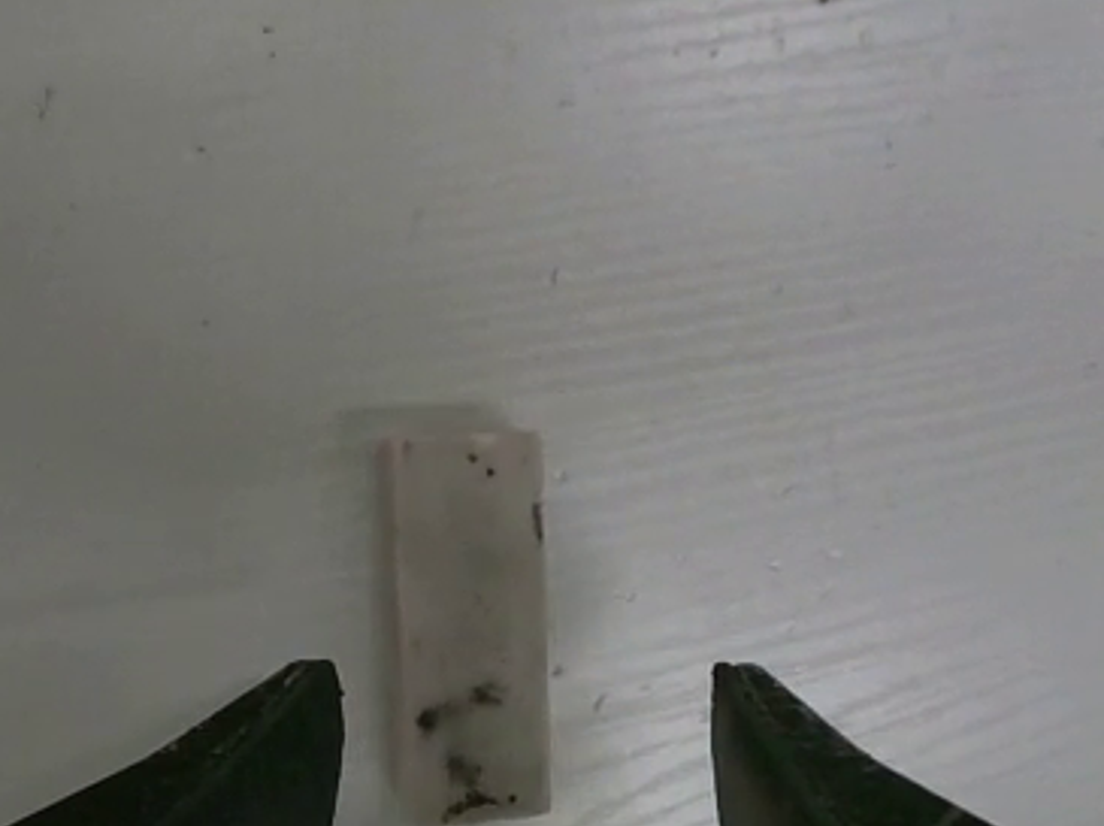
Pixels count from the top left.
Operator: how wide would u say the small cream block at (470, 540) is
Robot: Close to 2.1 cm.
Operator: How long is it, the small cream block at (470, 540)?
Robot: I'd put the small cream block at (470, 540) at 5.2 cm.
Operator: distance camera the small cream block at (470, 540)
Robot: It's roughly 15.9 cm from the lens.
